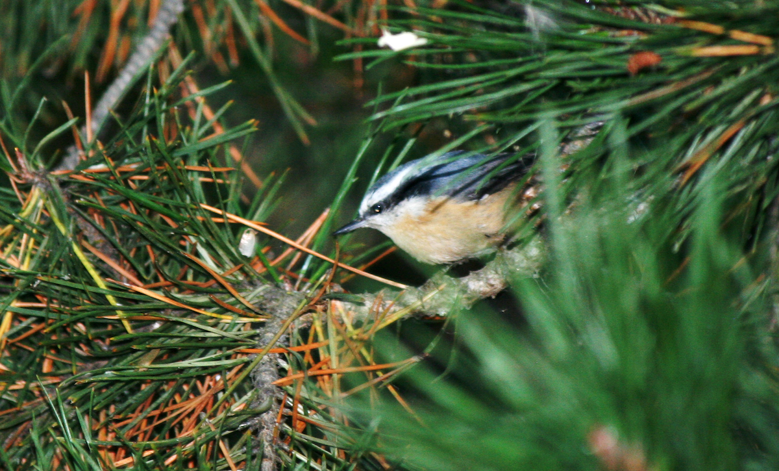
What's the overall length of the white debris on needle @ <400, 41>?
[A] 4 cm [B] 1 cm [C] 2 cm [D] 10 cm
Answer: C
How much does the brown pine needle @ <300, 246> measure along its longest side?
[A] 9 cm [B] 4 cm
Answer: A
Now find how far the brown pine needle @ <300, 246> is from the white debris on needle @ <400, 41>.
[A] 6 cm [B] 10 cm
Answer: B
